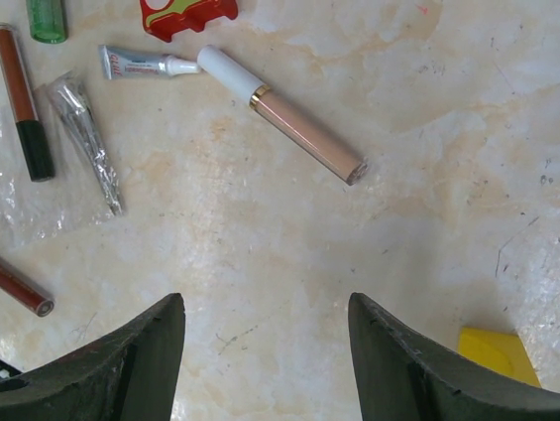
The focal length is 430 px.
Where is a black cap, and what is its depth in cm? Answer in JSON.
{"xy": [31, 129], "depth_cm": 27.7}
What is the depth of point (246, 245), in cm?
23.7
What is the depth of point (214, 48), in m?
0.222
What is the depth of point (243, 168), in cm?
23.3
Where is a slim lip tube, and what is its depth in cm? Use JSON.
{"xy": [293, 123], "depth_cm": 20.8}
